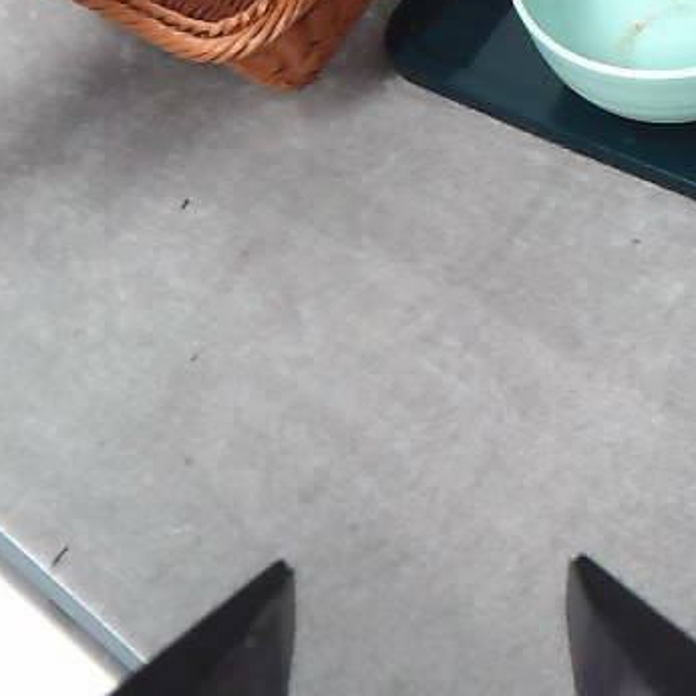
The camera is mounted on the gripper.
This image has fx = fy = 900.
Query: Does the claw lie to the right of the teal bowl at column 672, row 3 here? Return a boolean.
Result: False
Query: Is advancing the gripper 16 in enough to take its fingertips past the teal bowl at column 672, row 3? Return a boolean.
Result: True
